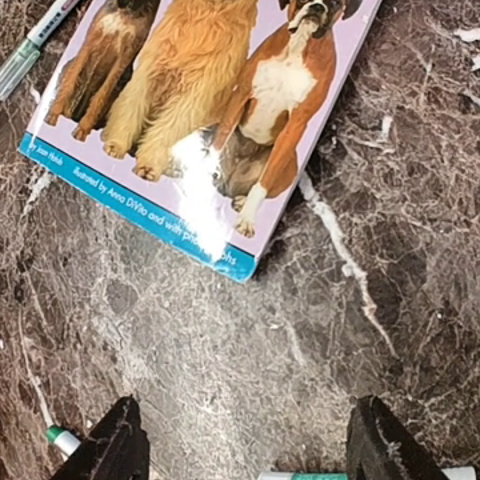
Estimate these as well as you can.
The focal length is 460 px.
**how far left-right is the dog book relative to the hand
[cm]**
2.4 centimetres to the left

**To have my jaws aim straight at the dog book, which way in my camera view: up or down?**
Up

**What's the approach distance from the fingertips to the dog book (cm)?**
14.1 centimetres

